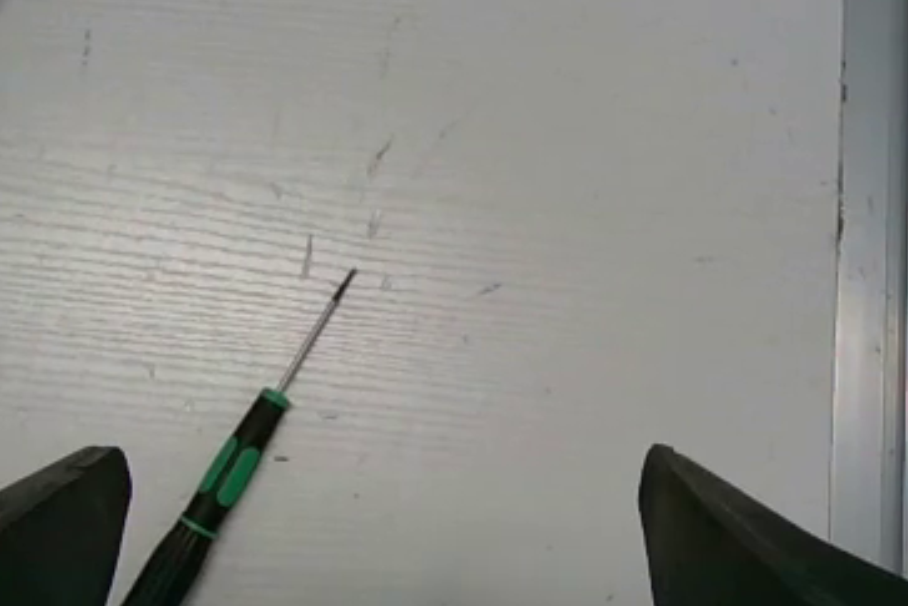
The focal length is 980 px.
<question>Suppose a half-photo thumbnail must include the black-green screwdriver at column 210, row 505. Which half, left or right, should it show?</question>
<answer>left</answer>
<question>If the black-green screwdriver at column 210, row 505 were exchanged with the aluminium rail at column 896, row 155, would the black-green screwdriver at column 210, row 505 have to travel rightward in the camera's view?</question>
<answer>yes</answer>
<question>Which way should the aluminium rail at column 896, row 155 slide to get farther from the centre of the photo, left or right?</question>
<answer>right</answer>
